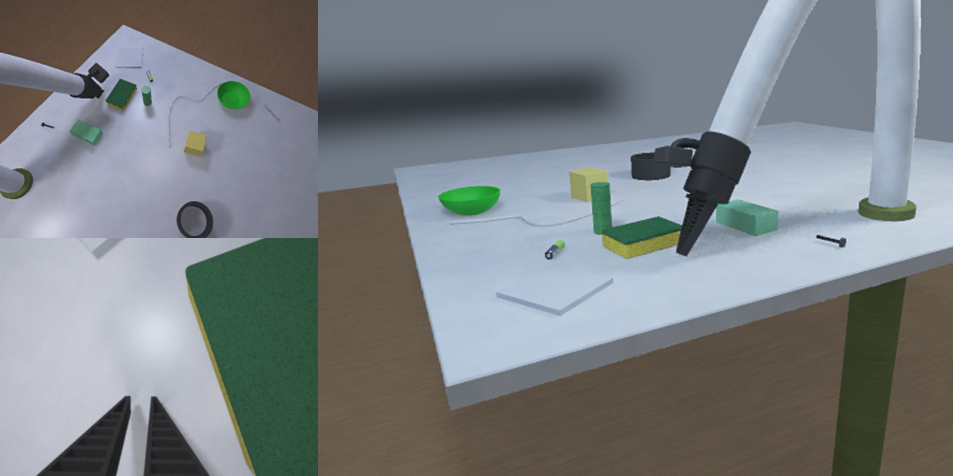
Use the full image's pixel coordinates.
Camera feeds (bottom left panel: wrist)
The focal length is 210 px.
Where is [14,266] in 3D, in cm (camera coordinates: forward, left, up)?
(18.0, 12.8, 8.0)

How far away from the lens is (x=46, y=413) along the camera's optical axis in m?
0.139

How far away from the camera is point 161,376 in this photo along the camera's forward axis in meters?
0.129

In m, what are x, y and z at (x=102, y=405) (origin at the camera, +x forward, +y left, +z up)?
(0.132, 0.036, -0.031)

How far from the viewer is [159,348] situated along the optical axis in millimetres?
134

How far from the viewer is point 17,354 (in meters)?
0.156

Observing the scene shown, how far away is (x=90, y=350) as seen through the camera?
14.4 centimetres

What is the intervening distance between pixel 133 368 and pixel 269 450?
85 mm

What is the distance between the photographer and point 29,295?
0.168 meters

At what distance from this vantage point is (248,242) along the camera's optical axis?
0.454ft

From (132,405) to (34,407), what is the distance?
0.235ft

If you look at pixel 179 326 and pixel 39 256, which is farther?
pixel 39 256

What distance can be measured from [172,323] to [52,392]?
0.095 metres

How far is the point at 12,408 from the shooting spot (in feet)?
0.478

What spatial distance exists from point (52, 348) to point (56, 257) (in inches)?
3.15

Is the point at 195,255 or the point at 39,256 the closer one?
the point at 195,255
